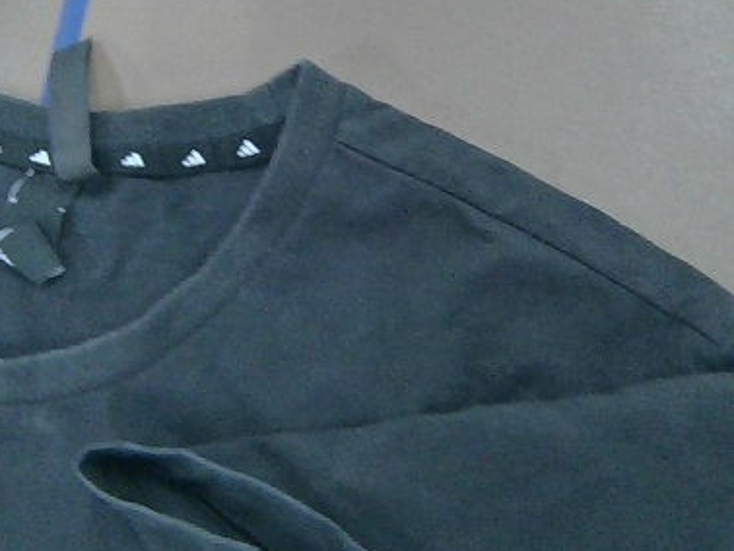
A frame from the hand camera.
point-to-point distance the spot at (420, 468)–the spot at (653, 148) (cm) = 11
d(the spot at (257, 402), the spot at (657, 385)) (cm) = 11
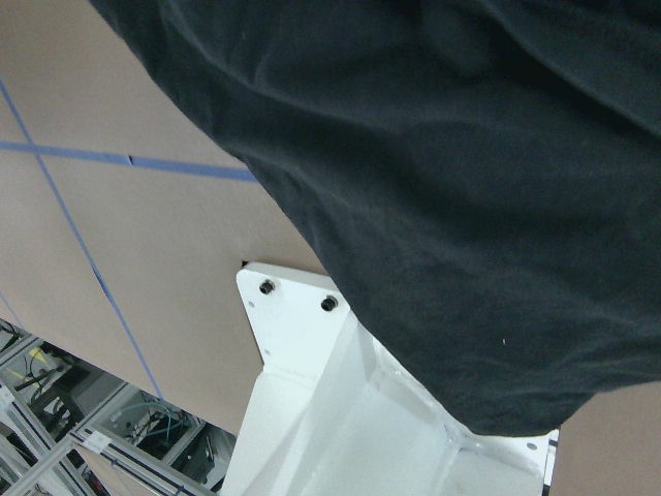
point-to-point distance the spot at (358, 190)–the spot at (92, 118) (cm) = 27
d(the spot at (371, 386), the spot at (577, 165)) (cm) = 22
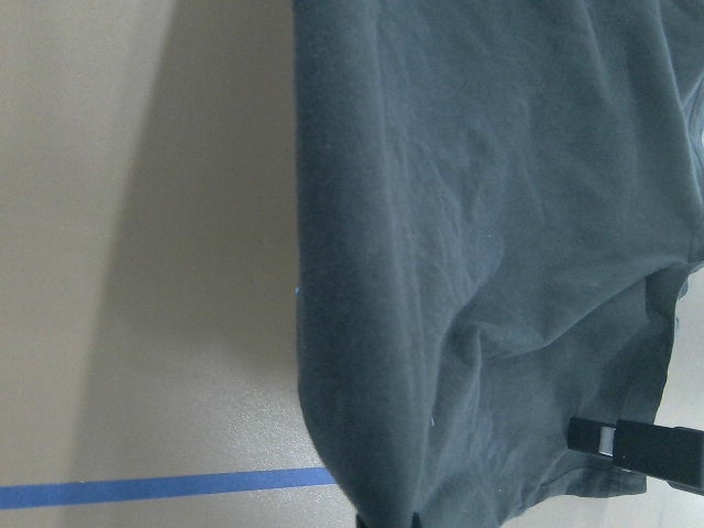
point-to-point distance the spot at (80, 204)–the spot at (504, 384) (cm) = 24
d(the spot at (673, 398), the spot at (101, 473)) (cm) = 42
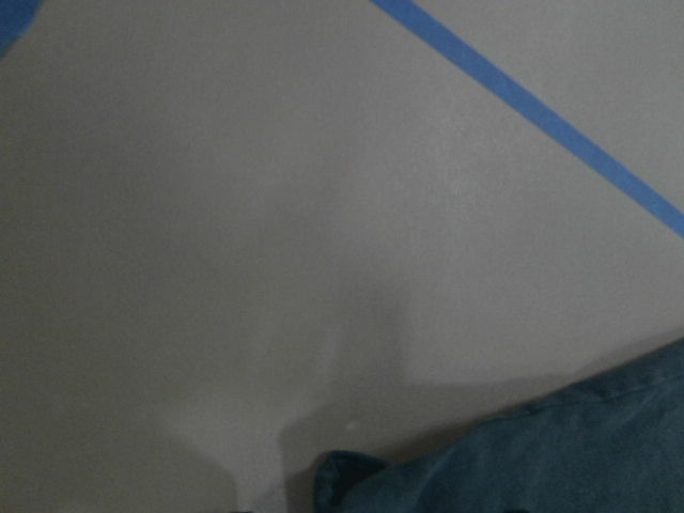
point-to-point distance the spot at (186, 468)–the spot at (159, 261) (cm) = 6
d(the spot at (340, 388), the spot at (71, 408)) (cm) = 8
